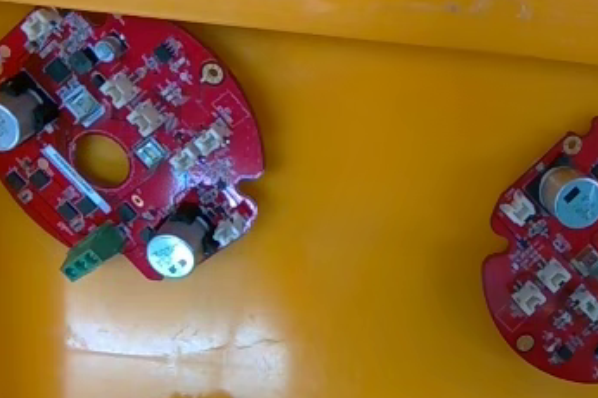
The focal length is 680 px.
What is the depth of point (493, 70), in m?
0.213
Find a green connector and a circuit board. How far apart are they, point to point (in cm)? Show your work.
Green connector: at (102, 244), depth ≈ 21.8 cm
Circuit board: at (555, 298), depth ≈ 22.4 cm
Offset in the image plane ≈ 14.8 cm
Depth offset = 22.4 − 21.8 = 0.6 cm
Total distance = √(offset in the image plane² + depth offset²) = √(14.8² + 0.6²) = 14.8 cm
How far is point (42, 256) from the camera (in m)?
0.234
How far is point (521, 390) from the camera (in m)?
0.254
